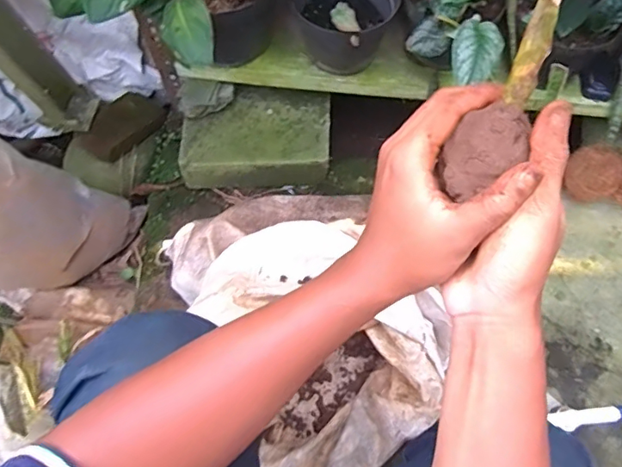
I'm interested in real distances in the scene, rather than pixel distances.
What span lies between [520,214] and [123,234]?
32.03 inches

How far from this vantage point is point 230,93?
0.917m

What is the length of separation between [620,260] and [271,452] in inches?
27.11

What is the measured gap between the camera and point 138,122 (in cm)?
100.0

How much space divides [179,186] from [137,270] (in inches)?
6.48

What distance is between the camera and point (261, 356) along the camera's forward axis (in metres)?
0.339

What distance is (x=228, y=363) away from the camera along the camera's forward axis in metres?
0.342

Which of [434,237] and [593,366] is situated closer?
[434,237]

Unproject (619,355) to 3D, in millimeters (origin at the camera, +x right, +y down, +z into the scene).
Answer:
(525, 206, 826)

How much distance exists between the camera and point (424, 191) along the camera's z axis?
0.989 ft

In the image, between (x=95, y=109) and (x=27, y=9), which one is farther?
(x=27, y=9)

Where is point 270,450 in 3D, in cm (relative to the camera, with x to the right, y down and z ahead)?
(-5.4, 30.7, 75.3)

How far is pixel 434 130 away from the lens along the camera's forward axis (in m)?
0.304

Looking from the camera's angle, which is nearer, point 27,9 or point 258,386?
point 258,386

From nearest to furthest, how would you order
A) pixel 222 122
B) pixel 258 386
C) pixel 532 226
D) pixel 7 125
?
1. pixel 532 226
2. pixel 258 386
3. pixel 222 122
4. pixel 7 125

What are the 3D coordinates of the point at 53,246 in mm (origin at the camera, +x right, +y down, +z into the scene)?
(-376, 18, 801)

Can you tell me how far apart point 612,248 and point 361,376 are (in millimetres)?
521

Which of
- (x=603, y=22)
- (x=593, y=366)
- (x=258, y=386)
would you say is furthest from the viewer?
(x=593, y=366)

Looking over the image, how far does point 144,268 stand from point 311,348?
2.145 feet

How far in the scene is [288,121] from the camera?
94.1 centimetres

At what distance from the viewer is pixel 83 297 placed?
2.968 ft

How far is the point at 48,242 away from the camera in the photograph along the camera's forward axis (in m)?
0.789

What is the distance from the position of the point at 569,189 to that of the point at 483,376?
27.88 inches
